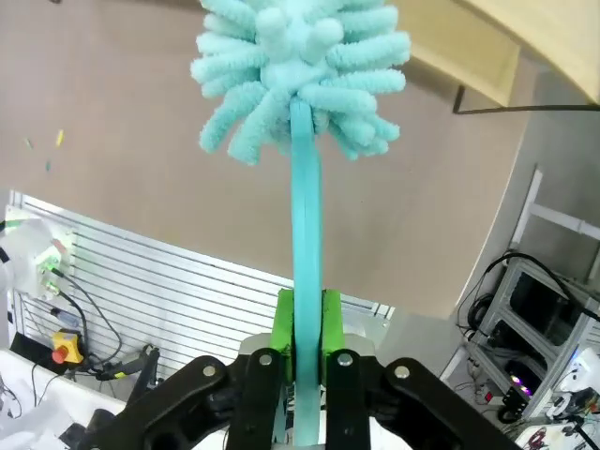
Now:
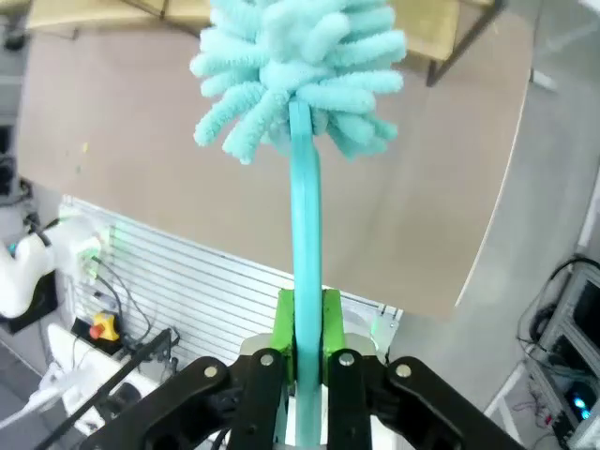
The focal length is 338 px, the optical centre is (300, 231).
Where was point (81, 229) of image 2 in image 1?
[39, 236]
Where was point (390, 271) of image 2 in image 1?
[404, 276]
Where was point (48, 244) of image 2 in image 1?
[6, 258]
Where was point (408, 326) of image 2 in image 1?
hidden
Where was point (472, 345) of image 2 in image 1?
[416, 334]
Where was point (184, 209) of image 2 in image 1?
[191, 217]
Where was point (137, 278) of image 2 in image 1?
[105, 292]
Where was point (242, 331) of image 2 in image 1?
[230, 342]
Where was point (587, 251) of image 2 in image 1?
[520, 247]
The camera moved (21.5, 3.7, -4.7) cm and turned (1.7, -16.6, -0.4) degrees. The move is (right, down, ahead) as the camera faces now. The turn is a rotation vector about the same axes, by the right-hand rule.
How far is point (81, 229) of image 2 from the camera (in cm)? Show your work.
Match in image 1: (39, 236)
Lens distortion: too large to triangulate
Depth by eye ≈ 84.6 cm
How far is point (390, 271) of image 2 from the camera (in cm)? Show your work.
Match in image 1: (404, 276)
Lens distortion: small
With the camera's turn undone = (404, 276) rotated by (-1.7, 16.6, 0.4) degrees = (526, 295)
Parallax in x = 526 - 390 = 136 px
Pixels from centre = 526 - 300 = 226 px
Depth = (focal length * move right - pixels from centre * move ahead) / parallax = (338 * 21.5 - 226 * (-4.7)) / 136 = (7267 - (-1062.2)) / 136 = 8329.2 / 136 = 61.2 cm
